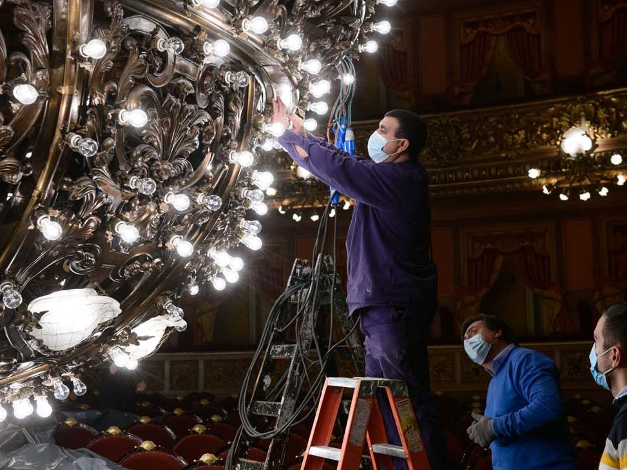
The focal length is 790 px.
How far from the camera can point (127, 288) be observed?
210 centimetres

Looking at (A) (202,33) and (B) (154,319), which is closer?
(A) (202,33)

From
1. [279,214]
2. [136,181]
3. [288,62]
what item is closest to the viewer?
[136,181]

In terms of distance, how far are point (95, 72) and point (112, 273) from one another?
1.77 ft

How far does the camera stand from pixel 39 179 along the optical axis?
5.23 ft

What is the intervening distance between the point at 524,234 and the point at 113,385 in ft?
17.4

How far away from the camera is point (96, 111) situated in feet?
5.34

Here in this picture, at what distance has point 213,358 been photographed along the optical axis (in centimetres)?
1050

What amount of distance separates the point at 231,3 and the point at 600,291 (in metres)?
8.39

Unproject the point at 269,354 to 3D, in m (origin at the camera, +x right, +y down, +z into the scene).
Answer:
(-0.17, 0.45, 3.00)

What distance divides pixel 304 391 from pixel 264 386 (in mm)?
6562

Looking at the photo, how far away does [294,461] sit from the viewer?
3439 millimetres

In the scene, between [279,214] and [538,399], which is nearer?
[538,399]

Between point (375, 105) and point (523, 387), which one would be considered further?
point (375, 105)

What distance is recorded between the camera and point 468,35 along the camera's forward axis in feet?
33.6

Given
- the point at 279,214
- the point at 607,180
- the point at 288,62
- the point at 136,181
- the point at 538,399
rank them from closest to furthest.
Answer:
the point at 136,181 → the point at 288,62 → the point at 538,399 → the point at 607,180 → the point at 279,214

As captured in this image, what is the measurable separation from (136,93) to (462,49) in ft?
30.0

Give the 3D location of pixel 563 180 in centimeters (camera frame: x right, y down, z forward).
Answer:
(285, -62, 906)

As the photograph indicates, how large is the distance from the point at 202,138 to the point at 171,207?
0.20m

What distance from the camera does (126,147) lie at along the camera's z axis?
1.83 metres

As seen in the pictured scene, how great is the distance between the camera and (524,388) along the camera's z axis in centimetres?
295

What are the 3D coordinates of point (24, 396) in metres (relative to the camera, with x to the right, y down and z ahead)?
(-0.75, 0.42, 2.04)

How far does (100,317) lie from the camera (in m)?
1.87
